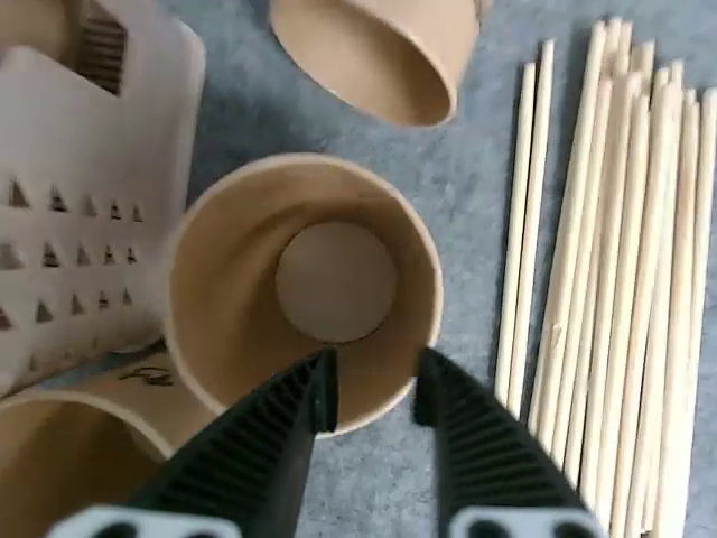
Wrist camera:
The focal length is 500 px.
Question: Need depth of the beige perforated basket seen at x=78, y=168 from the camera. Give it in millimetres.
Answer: Roughly 148 millimetres.

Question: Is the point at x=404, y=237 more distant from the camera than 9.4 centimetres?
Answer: Yes.

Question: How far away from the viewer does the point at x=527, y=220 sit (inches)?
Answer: Roughly 8.4 inches.

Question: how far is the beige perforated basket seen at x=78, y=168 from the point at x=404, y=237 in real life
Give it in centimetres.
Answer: Roughly 9.8 centimetres.

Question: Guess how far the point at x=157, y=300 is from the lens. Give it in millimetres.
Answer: Roughly 208 millimetres.

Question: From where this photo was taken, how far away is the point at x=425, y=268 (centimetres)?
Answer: Roughly 14.8 centimetres.

